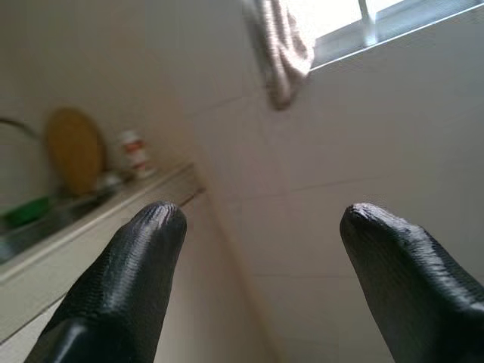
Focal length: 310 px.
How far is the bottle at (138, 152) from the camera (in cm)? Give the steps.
True span ≈ 5.1 cm
Edges: (127, 157), (145, 150)
Span in pixels = √((145 - 127)² + (157 - 150)²) = 19 px
Distance from the camera = focal length × true span / span in pixels = 310 × 5.1 / 19 = 83.2 cm
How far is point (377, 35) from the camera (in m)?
0.57
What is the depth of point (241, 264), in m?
0.89
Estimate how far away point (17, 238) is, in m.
0.84
